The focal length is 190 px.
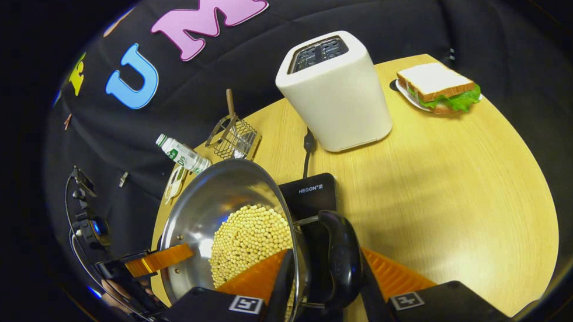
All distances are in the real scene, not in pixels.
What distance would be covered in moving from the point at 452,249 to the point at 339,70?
0.256 metres

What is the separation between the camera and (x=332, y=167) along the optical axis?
0.290m

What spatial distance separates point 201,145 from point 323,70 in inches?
25.67

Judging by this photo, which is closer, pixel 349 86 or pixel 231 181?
pixel 349 86

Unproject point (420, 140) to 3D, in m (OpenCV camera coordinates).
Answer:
(0.189, -0.036, 0.219)

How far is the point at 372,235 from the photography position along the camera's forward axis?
0.619 ft

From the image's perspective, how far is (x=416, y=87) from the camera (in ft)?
0.716

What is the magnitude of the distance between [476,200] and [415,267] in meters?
0.115

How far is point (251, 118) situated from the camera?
595 millimetres

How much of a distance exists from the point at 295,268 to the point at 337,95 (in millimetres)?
202

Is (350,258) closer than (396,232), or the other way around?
(350,258)

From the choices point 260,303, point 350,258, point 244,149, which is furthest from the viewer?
point 244,149

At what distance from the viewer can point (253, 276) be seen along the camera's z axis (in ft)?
0.306

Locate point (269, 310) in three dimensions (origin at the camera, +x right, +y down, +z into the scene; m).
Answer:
(-0.013, 0.078, 0.061)

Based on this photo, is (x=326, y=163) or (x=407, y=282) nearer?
(x=407, y=282)

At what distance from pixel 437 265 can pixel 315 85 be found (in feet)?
0.876

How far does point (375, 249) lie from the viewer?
0.176 meters

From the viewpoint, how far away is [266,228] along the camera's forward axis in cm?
21.7

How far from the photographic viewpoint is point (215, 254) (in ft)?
0.811

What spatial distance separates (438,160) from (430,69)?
19.6cm

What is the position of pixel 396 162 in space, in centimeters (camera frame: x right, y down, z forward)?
(14.9, 0.1, 22.6)

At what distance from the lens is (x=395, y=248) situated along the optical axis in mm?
162

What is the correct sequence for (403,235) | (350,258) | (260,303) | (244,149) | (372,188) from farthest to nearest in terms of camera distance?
(244,149)
(372,188)
(403,235)
(350,258)
(260,303)
